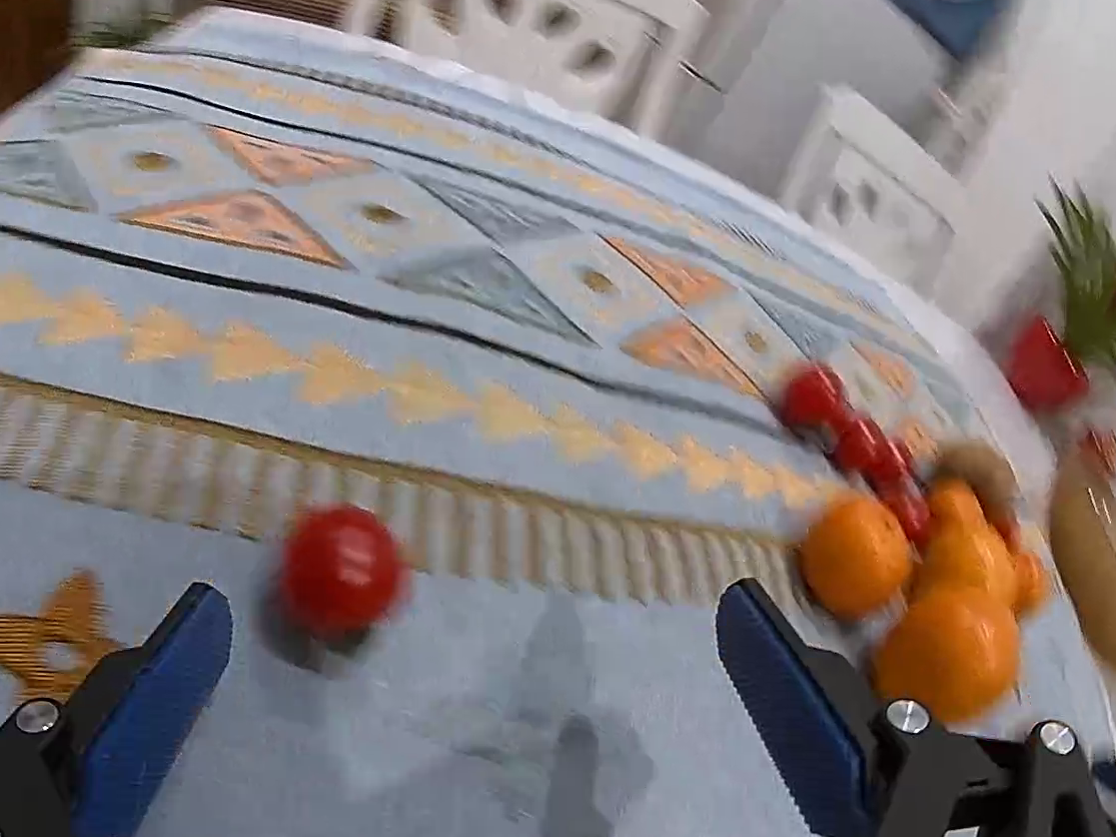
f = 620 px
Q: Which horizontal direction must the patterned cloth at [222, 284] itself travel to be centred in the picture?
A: right
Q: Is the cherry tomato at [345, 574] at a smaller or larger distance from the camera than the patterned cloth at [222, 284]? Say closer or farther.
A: closer
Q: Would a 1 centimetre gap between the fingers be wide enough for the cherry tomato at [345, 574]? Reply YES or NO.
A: NO
